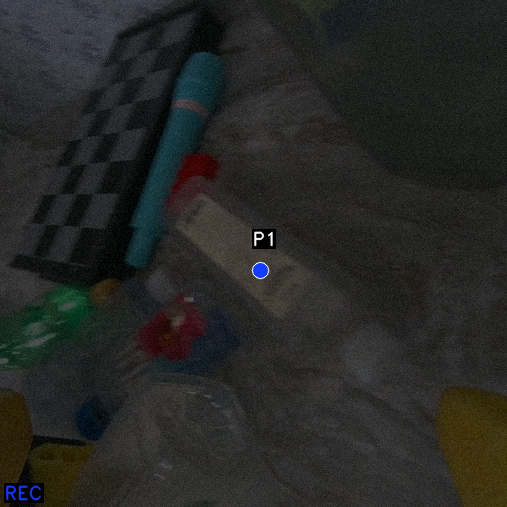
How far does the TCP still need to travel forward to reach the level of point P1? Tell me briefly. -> 162 mm along the approach axis.
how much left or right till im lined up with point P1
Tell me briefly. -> Roughly 19 mm to the right.
